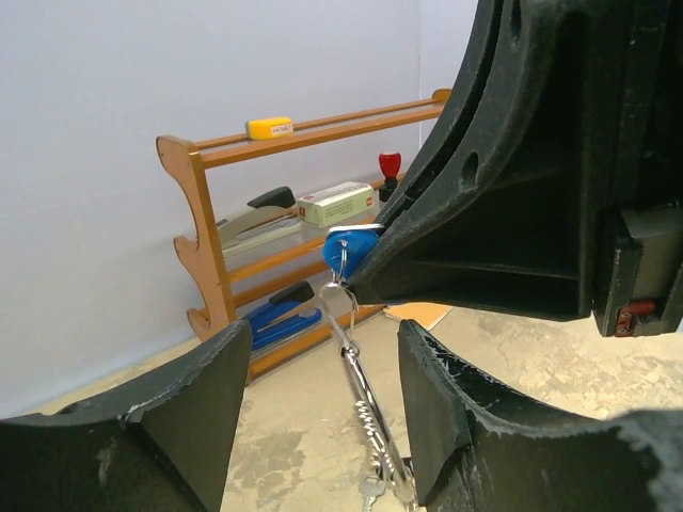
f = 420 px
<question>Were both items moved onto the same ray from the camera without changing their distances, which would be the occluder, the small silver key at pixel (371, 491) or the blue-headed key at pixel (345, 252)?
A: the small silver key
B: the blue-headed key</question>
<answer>B</answer>
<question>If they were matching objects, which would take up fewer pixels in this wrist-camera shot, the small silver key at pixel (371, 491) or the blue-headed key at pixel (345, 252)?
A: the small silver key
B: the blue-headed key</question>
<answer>A</answer>
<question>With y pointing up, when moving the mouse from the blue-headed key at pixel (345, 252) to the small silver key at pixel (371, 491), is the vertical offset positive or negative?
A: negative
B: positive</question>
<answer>A</answer>
